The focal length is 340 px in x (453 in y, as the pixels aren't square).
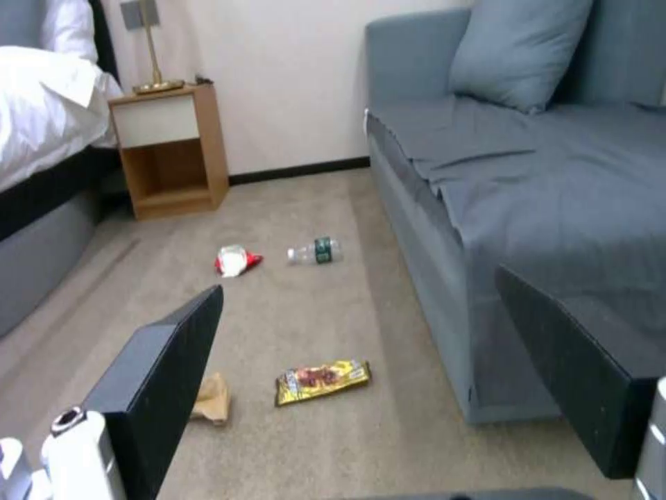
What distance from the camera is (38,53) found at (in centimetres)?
125.8

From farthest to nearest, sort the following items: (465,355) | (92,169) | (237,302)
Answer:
(92,169), (237,302), (465,355)

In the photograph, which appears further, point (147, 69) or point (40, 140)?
point (147, 69)

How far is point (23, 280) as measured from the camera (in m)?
1.091

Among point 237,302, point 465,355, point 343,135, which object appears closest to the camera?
point 465,355

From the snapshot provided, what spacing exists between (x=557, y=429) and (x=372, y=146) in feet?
3.382

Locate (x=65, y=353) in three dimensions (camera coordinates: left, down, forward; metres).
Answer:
(0.727, 0.217, 0.923)

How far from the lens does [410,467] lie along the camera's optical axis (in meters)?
0.580

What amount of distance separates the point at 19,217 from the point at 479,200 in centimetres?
139.4

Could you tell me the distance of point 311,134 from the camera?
1927mm

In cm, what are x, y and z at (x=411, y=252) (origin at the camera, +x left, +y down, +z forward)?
(-20.1, 1.1, 88.5)

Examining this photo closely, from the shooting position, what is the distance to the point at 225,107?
1864 millimetres

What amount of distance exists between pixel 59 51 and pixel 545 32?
1.944 m

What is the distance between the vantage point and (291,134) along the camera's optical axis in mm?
1922

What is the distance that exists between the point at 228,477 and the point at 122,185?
1769 millimetres

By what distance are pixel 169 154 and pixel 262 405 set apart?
5.035ft

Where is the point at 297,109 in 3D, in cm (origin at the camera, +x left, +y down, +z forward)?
(19.7, -56.7, 188.5)

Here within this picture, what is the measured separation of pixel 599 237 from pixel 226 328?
0.827 meters

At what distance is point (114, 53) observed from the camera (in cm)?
175.5

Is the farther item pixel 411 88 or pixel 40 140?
pixel 411 88

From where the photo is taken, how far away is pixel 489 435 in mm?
611

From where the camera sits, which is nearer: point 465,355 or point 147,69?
point 465,355

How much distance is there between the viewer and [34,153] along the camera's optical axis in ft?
3.666
